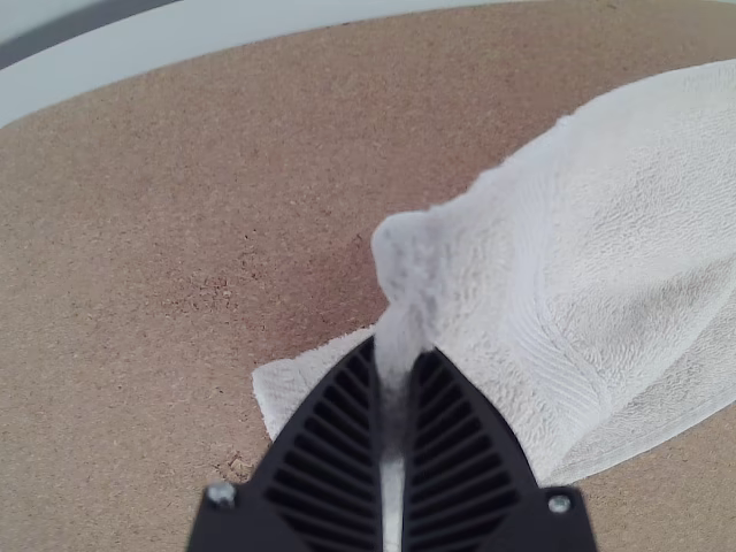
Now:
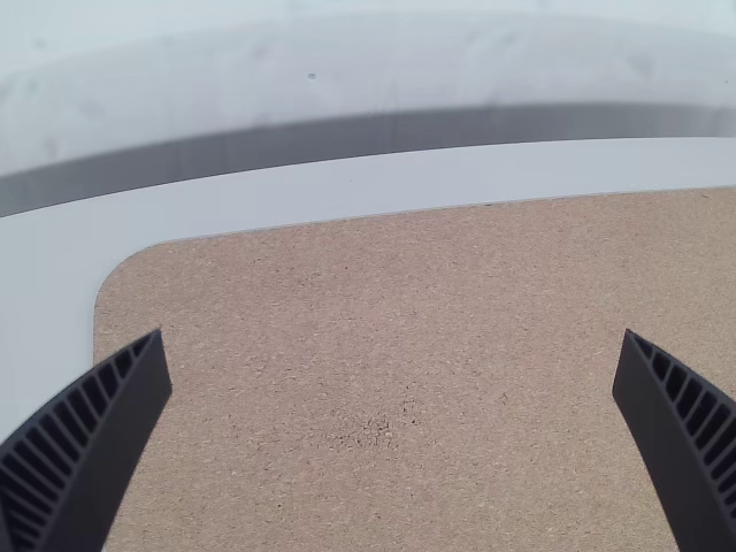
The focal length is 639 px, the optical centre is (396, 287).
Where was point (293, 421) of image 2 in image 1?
[129, 289]
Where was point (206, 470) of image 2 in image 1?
[50, 357]
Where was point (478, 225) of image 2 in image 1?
[333, 47]
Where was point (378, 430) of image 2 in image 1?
[216, 289]
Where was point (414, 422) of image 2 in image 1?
[254, 276]
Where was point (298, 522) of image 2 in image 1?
[139, 404]
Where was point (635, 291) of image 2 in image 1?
[522, 108]
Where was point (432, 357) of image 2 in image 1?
[275, 198]
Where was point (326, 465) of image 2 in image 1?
[163, 335]
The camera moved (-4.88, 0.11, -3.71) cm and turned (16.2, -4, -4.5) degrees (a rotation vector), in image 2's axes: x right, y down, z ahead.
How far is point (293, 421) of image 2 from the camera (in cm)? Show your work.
In image 1: (129, 289)
Lens distortion: too large to triangulate
Estimated depth ≈ 27.3 cm
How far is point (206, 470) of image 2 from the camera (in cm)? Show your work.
In image 1: (50, 357)
Lens distortion: too large to triangulate
Estimated depth ≈ 25.6 cm
